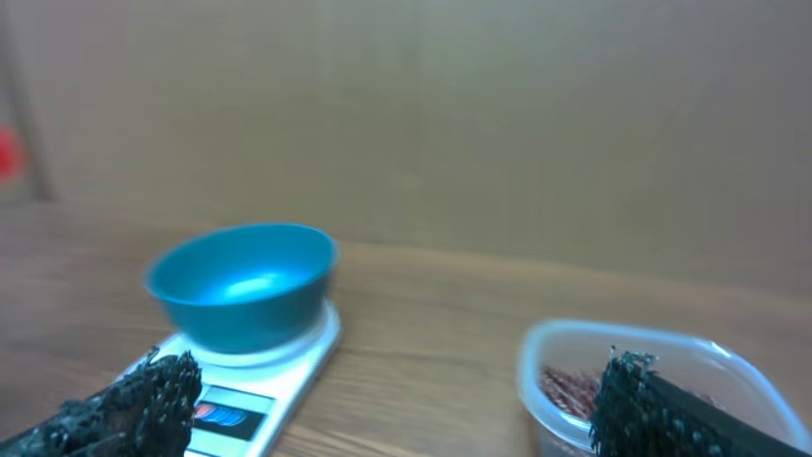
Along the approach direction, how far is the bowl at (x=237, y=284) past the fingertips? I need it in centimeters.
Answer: 31.0 centimeters.
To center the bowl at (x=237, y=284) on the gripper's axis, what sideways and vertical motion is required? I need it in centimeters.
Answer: Left: 18.3 centimeters / down: 17.5 centimeters.
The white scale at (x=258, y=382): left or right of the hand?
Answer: Left.
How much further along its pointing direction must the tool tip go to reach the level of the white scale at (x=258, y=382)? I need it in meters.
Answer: 0.188 meters.
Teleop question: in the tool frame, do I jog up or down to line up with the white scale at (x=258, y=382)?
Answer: Down.
